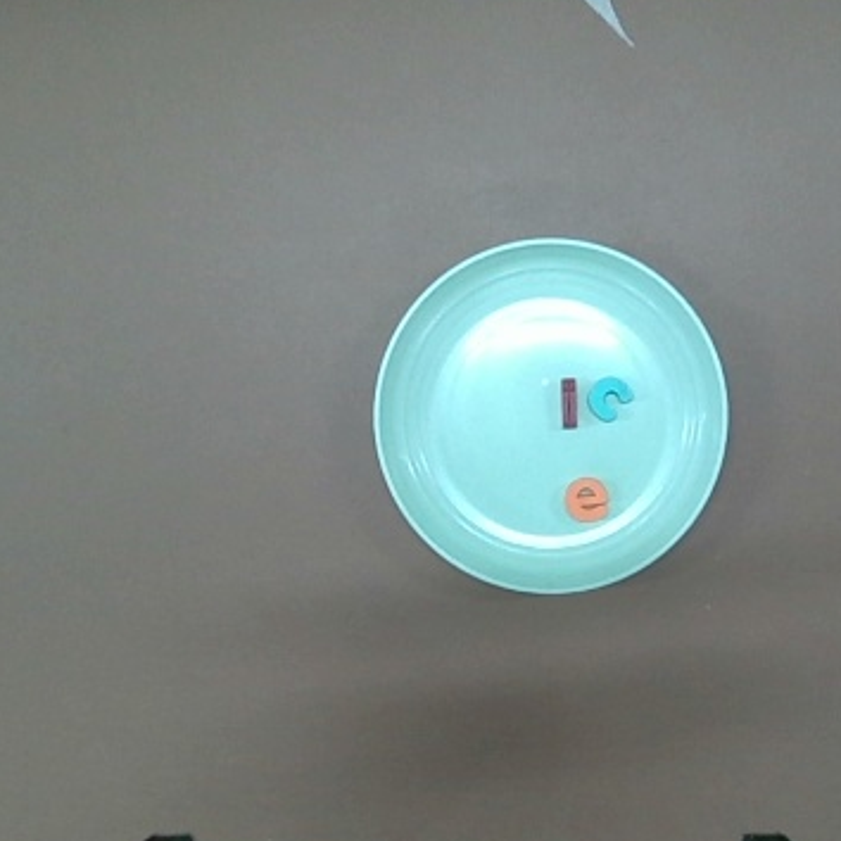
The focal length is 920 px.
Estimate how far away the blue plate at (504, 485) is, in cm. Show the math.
Real size ≈ 19.6 cm
Edge pixels: (549, 241), (549, 592)
Size in the image = 592 - 241 = 351 px
Distance = focal length * real size / size in the image = 920 * 19.6 / 351 = 51.4 cm
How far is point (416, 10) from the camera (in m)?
0.509
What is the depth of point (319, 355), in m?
0.534
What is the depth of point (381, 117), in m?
0.516
